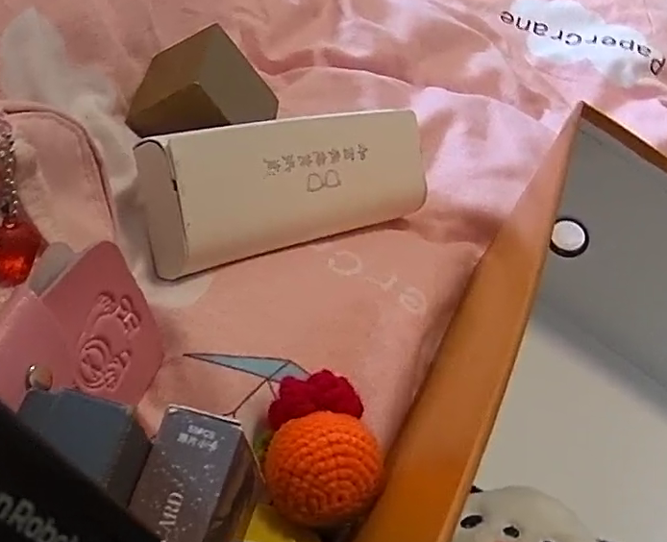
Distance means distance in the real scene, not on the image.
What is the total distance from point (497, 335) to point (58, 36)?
223 millimetres

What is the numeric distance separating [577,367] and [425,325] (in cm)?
10.4

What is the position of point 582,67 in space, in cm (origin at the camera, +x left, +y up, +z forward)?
(-24.5, 20.0, 65.4)

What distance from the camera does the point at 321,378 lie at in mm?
260

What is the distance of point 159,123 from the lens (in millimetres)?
332

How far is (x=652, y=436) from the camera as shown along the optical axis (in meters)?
0.364

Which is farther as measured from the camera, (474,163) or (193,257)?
(474,163)

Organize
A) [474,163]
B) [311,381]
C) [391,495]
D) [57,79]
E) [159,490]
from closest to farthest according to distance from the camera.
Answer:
1. [159,490]
2. [391,495]
3. [311,381]
4. [57,79]
5. [474,163]

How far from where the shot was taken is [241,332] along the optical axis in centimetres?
28.8

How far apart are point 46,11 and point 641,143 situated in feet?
0.912

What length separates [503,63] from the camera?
55.6 cm

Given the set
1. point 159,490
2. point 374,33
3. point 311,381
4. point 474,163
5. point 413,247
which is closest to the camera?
point 159,490

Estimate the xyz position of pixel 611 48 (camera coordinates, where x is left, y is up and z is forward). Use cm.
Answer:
(-28.2, 22.7, 66.2)

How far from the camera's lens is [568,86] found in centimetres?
64.6

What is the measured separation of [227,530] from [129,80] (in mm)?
239

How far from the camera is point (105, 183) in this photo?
0.937ft

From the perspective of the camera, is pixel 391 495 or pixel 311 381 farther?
pixel 311 381

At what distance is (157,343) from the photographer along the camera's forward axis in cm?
25.9

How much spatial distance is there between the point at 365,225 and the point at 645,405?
187 mm

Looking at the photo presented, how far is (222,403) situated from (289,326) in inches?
1.84

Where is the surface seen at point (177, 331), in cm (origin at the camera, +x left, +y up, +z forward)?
(6.1, -2.3, 27.8)

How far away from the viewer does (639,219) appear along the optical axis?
35.0cm
